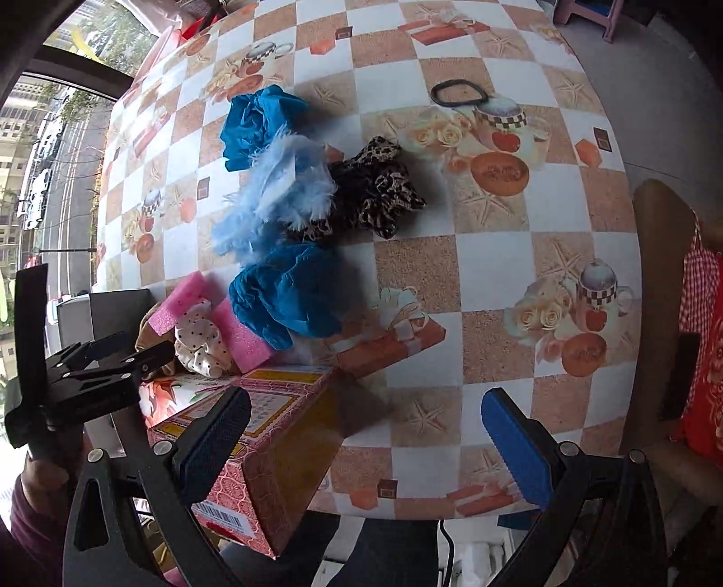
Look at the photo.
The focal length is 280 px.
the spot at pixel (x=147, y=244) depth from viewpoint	11.2 inches.
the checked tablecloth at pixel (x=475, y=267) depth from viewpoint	8.2 inches.
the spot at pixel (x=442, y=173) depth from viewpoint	8.0 inches.
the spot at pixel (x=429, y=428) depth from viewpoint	9.1 inches.
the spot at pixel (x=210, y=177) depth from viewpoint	9.9 inches.
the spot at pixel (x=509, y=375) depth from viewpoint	8.3 inches.
